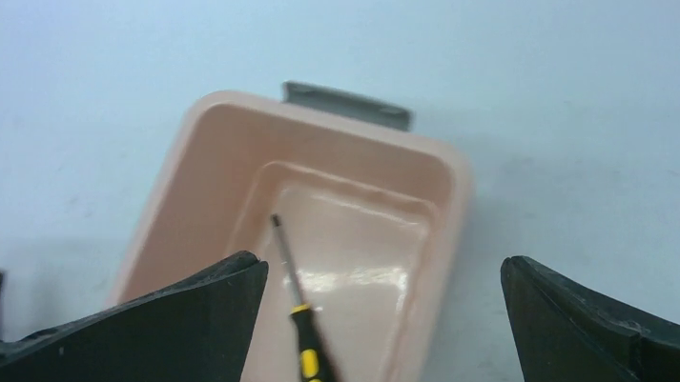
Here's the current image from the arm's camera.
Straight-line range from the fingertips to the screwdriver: 25 cm.
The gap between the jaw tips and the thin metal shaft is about 28 cm.
